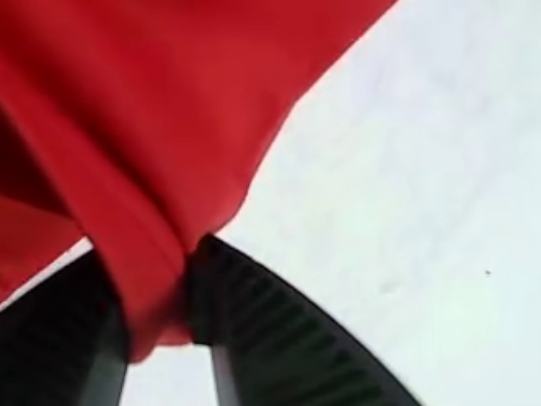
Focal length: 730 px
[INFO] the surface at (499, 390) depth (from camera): 18.6cm.
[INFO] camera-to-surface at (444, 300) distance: 17.5cm.
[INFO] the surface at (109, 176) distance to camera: 13.4cm.
